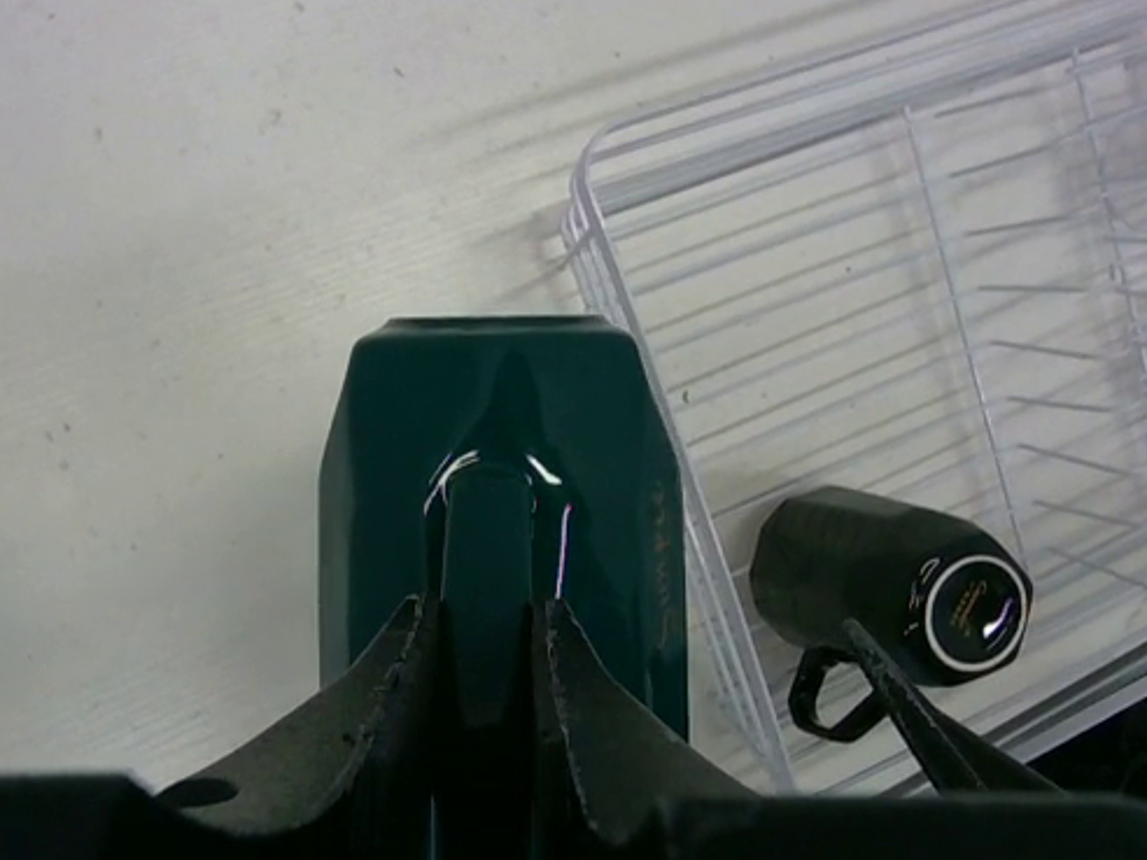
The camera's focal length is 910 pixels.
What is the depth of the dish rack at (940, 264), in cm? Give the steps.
True size ≈ 38.3 cm
Opposite edges: (897, 36), (1081, 674)
Apparent size = √((1081 - 897)² + (674 - 36)²) = 664 px
Depth = focal length × true size / apparent size = 910 × 38.3 / 664 = 52.5 cm
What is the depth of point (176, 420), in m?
0.403
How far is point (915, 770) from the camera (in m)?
0.518
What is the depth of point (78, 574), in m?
0.397
